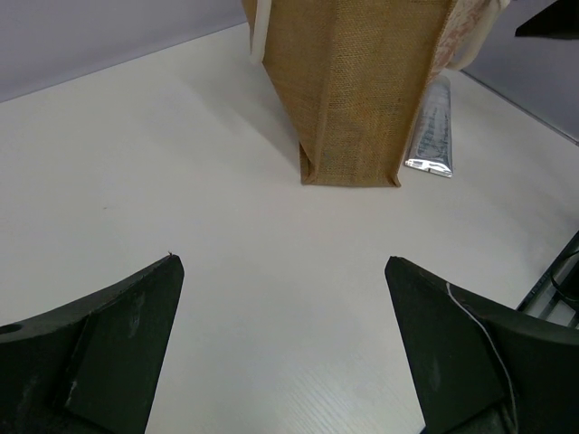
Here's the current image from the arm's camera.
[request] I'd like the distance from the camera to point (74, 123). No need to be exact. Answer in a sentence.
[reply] The camera depth at point (74, 123) is 52 centimetres.
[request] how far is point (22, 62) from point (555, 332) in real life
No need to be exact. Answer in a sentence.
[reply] Between point (555, 332) and point (22, 62), the distance is 71 centimetres.
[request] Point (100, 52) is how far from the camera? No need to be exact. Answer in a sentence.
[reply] From the lens, point (100, 52) is about 60 centimetres away.
